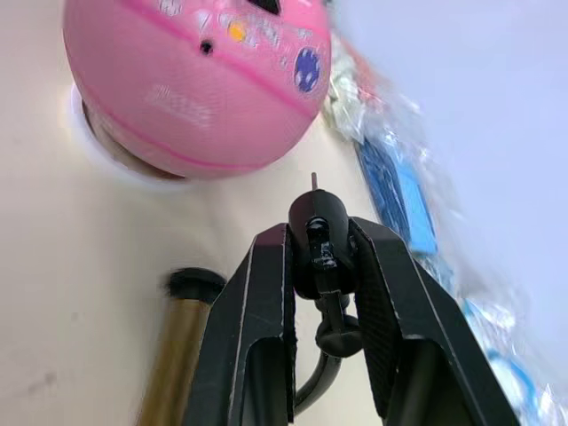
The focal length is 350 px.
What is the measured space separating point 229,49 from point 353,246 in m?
0.120

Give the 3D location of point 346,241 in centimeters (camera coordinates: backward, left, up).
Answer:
(-8.7, -1.6, -0.7)

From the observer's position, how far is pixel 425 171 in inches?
24.59

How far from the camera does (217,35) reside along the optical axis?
0.515ft

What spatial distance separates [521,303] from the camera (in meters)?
0.561

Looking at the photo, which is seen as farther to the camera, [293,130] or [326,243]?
[293,130]

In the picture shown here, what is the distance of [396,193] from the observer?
1.695 feet

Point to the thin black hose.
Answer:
[323, 351]

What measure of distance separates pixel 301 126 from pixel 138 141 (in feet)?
0.319

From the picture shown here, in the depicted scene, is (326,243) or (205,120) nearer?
(326,243)

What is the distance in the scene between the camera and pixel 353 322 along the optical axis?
0.094 metres

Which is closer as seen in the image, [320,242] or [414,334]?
[414,334]

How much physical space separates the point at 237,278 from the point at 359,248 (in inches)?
1.26

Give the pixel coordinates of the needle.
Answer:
(313,182)

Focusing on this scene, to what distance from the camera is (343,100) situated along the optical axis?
539mm

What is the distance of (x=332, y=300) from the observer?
8.5 centimetres

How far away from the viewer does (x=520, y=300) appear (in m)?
0.562

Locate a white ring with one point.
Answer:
(106,163)

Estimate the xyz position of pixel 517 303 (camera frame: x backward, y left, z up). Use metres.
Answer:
(-0.564, -0.384, -0.150)

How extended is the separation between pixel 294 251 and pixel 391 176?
1.565 feet
